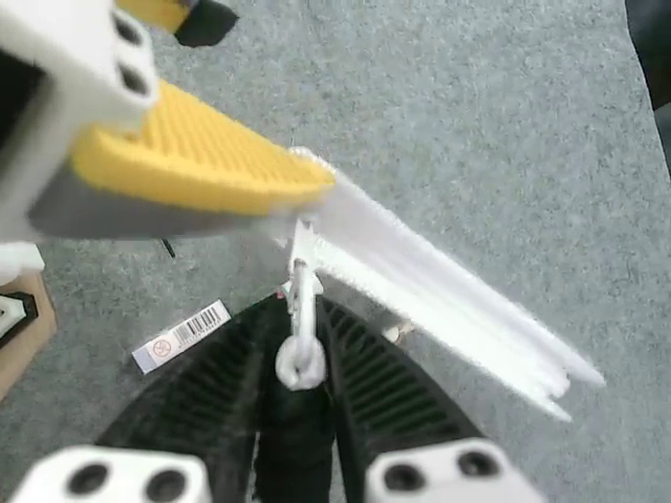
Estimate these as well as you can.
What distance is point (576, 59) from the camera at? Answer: 41.4 centimeters
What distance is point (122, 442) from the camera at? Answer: 8.1 centimeters
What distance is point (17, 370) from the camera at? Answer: 27.6 centimeters
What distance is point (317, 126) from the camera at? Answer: 34.0 centimeters
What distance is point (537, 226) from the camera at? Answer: 38.5 centimeters
